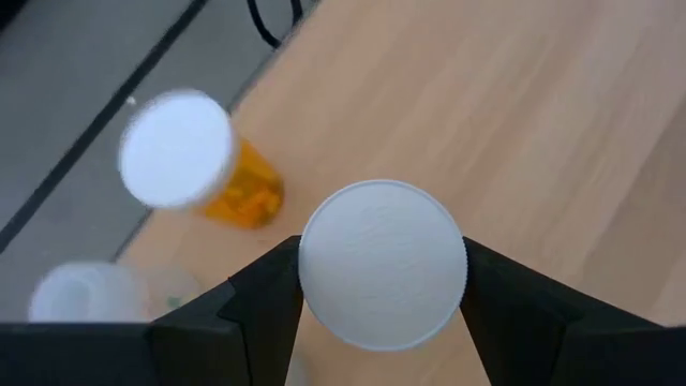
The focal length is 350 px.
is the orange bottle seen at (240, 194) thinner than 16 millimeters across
No
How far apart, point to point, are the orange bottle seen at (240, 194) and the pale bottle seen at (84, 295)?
Roughly 64 millimeters
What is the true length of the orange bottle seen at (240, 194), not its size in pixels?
Roughly 72 millimeters
